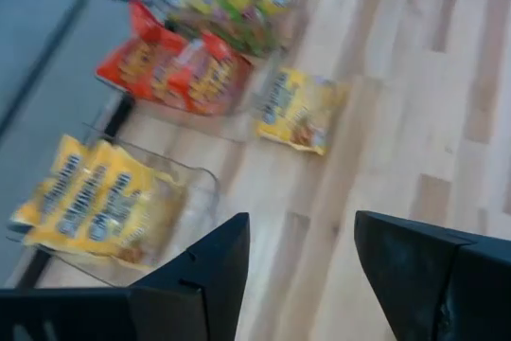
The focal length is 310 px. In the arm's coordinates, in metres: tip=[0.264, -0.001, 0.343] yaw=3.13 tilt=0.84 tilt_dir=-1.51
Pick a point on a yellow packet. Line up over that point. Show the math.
Yellow packet: pixel (303, 103)
Spot straight below the gripper: (301, 306)
Offset right in the image ≈ 0.013 m
Offset up in the image ≈ 0.278 m
Image right, in the arm's axes = (cos(yaw), sin(yaw)) = (cos(3.13), sin(3.13)) = (-1.000, 0.012)
Image up, in the arm's axes = (-sin(yaw), cos(yaw)) = (-0.012, -1.000)
Move = offset right × image right + offset up × image up = 0.013 × (-1.000, 0.012) + 0.278 × (-0.012, -1.000) = (-0.016, -0.278) m
Goal = tip + move = (0.264, -0.001) + (-0.016, -0.278) = (0.248, -0.279) m
Length of the move = √((-0.016)² + (-0.278)²) = 0.278 m
Lined up to begin with (within 0.02 m)? 0.278 ≥ 0.02, so no
